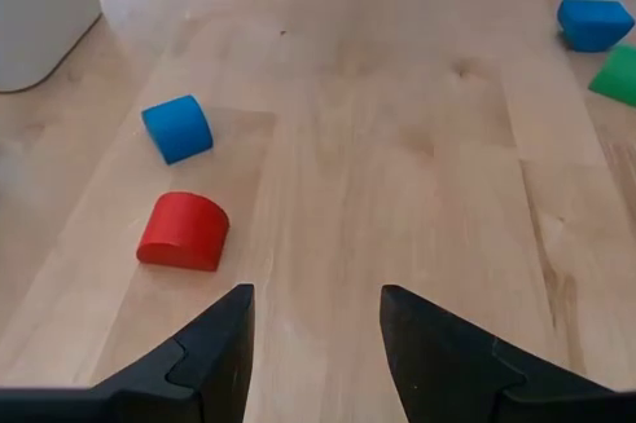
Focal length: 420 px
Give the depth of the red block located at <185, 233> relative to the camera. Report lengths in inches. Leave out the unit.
7.4
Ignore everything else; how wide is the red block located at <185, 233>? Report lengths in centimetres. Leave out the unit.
3.6
